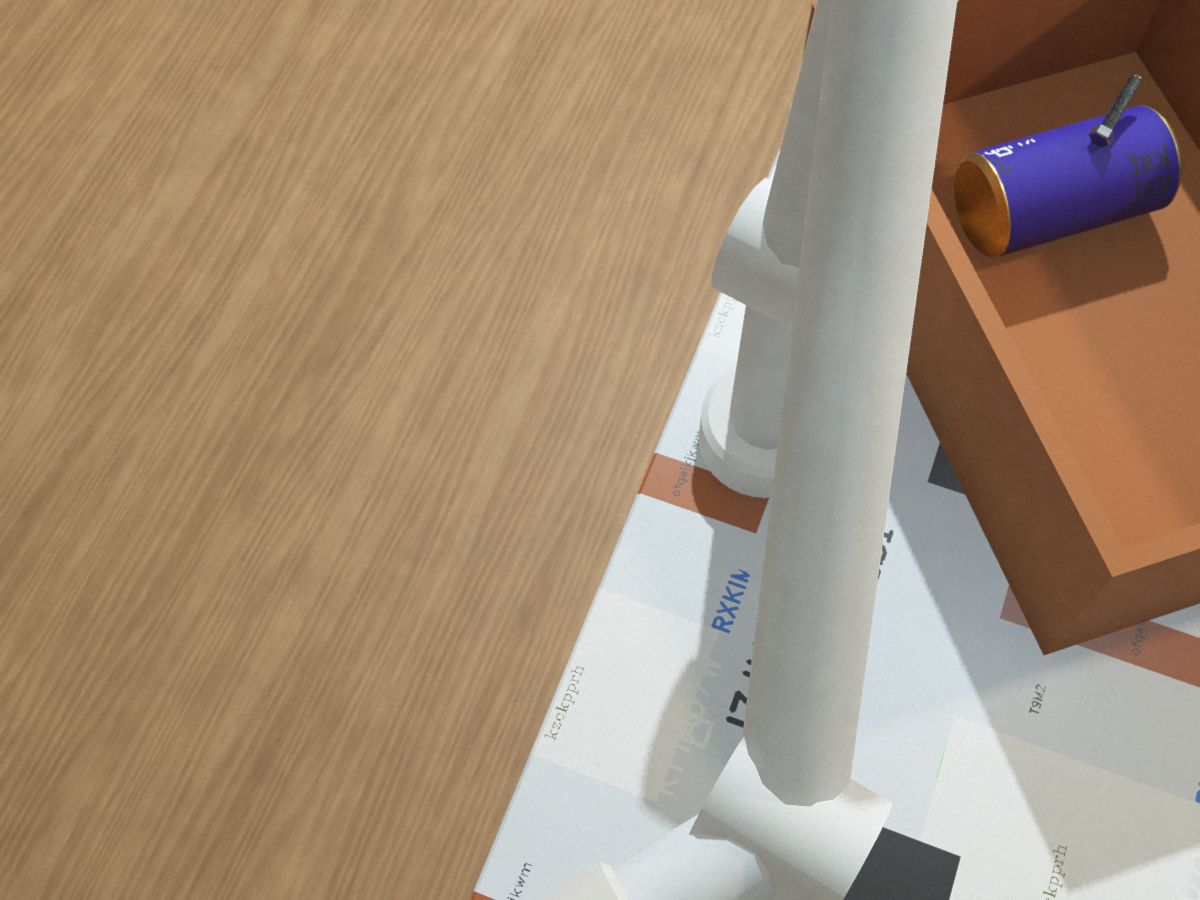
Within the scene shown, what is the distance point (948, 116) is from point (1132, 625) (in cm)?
36.2

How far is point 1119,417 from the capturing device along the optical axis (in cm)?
83.5

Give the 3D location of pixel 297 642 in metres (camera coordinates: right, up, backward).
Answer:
(-0.336, -0.214, -1.559)

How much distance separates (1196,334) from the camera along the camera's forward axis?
85.9cm

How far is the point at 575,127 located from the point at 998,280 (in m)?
1.084

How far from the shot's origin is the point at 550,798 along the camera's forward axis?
0.742 metres

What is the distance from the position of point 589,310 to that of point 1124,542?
1023mm

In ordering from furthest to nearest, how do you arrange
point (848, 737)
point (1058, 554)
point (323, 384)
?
point (323, 384) > point (1058, 554) > point (848, 737)

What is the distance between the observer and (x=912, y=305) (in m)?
0.518

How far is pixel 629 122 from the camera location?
1.876m

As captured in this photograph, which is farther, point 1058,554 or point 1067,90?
point 1067,90

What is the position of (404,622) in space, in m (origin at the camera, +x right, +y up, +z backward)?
(-0.218, -0.193, -1.568)

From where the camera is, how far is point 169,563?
1603 mm

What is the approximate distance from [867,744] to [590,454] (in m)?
0.931

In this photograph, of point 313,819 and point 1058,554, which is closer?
point 1058,554

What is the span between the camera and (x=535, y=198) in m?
1.823

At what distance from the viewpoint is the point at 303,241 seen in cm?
179.7
